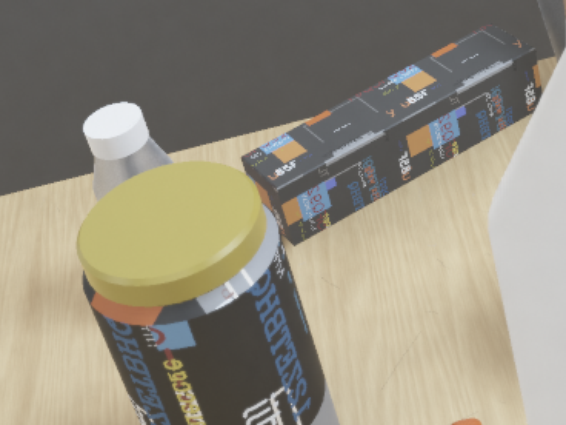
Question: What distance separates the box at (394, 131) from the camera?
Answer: Approximately 31.4 inches.

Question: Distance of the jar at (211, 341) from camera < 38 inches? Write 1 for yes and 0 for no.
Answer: 1

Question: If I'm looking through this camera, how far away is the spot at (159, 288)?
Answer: Approximately 22.3 inches.

